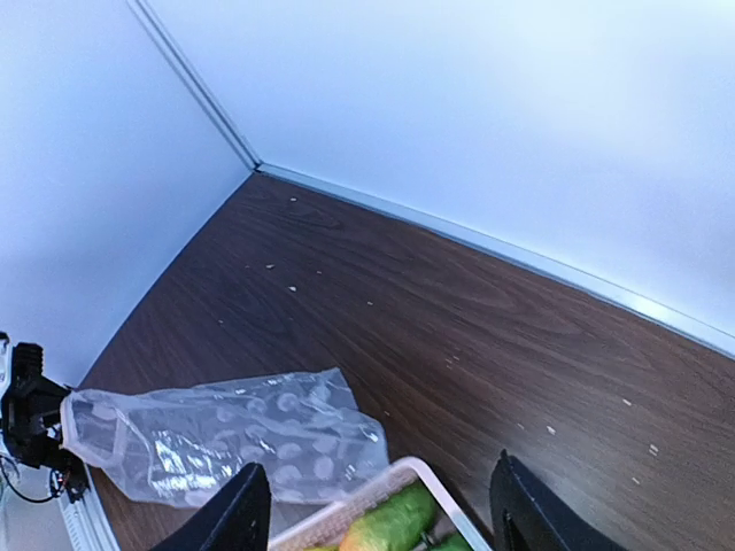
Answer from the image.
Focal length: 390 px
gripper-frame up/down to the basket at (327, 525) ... 0.251 meters down
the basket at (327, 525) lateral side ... Left
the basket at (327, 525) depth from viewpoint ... 0.308 meters
